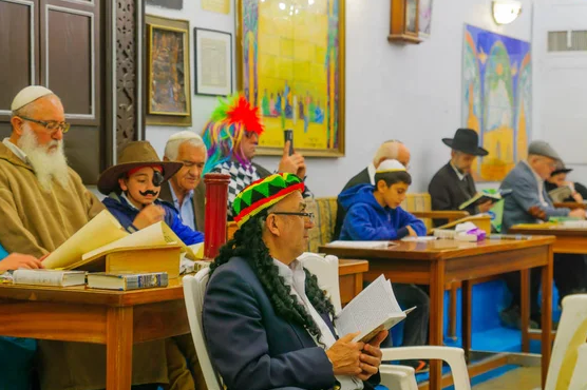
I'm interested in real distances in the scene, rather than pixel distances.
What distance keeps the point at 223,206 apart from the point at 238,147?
6.72 feet

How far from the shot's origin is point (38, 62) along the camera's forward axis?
14.7 feet

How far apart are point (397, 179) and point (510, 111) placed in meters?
4.98

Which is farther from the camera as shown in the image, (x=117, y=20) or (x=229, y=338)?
(x=117, y=20)

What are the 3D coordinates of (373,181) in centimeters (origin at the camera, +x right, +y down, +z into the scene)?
(50, -8, 628)

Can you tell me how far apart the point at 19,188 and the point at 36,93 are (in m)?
0.40

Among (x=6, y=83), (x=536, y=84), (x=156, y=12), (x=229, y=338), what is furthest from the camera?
(x=536, y=84)

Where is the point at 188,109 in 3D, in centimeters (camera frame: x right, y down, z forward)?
(-59, -49, 572)

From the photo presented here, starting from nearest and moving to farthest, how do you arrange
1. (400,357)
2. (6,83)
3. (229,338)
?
(229,338)
(400,357)
(6,83)

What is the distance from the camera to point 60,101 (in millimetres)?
4394

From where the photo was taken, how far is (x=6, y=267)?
131 inches

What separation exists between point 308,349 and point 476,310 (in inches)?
211

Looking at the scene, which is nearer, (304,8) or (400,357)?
(400,357)

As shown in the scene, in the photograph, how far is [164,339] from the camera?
4.00 m

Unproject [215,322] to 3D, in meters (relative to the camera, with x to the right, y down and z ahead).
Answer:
(-0.21, 0.34, 2.72)

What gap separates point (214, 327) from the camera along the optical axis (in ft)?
8.91

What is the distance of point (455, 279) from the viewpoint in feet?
16.1

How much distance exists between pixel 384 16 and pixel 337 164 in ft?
4.49

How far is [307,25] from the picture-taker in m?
6.87

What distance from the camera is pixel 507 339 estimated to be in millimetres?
7551

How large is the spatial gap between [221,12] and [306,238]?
329 cm

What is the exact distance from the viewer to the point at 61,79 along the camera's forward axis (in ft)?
15.1

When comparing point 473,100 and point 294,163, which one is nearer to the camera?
point 294,163
